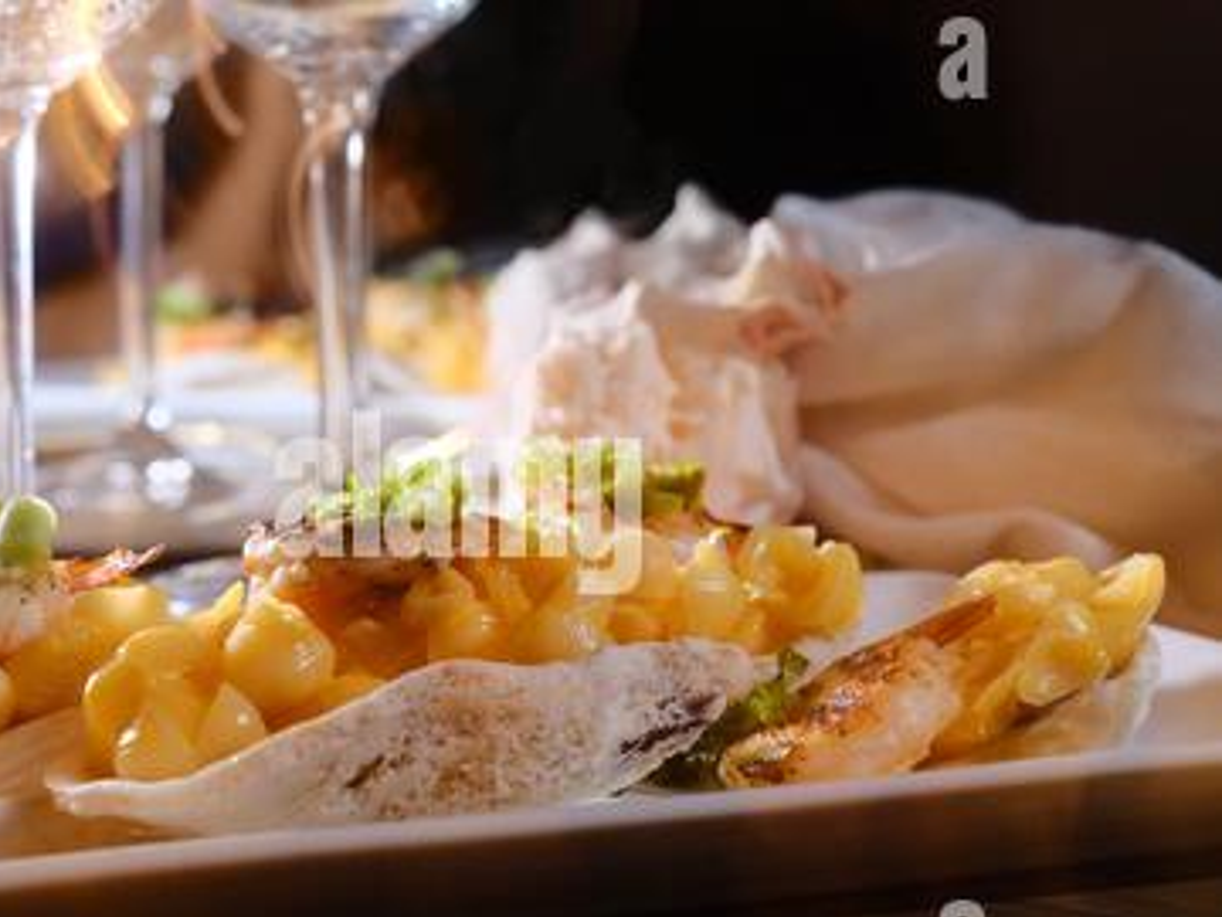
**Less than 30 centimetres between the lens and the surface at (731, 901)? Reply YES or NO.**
NO.

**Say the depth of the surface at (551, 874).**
Around 52.0 centimetres.

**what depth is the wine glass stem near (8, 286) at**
Around 75.1 centimetres.

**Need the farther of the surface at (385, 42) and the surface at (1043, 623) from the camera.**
The surface at (385, 42).

